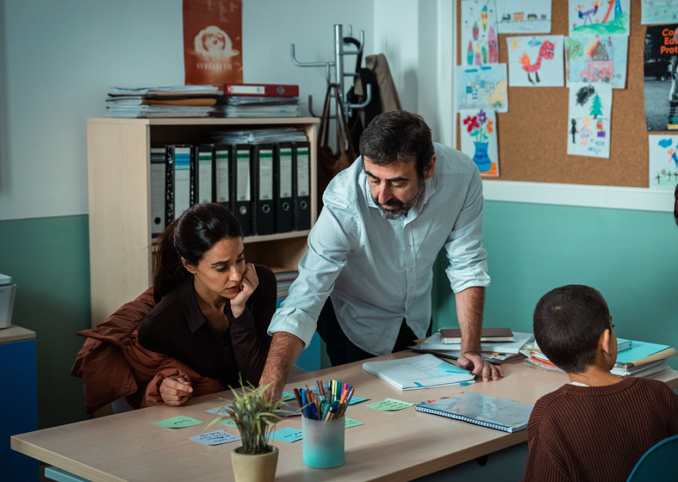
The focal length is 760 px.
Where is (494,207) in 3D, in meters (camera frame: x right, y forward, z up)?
(0.71, 3.48, 0.15)

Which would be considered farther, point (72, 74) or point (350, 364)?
point (72, 74)

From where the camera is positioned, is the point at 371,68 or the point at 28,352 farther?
the point at 371,68

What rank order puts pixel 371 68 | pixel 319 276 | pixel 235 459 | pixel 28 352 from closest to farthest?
pixel 235 459, pixel 319 276, pixel 28 352, pixel 371 68

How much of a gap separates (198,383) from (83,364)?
0.95ft

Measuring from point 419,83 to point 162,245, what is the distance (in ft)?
6.46

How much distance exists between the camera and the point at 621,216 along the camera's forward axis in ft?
9.98

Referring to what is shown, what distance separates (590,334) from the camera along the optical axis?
4.60ft

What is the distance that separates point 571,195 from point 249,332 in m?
1.75

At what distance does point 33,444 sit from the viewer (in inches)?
59.9

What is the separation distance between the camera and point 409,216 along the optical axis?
87.8 inches

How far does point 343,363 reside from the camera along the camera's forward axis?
250 cm

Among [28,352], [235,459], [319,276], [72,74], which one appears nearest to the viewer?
[235,459]

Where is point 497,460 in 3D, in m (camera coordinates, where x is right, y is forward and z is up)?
(0.35, 1.67, -0.48)

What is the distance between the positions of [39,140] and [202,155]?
59 centimetres

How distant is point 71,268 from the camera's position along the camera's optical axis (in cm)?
291

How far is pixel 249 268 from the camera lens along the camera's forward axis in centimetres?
205

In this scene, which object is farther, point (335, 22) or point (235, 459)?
point (335, 22)

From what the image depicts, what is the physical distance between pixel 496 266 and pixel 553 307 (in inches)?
82.0

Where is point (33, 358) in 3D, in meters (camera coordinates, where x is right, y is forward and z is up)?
(-0.97, 2.41, -0.37)

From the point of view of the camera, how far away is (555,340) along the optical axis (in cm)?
142

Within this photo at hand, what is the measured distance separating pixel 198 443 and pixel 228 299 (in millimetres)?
592

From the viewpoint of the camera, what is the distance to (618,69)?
299 centimetres
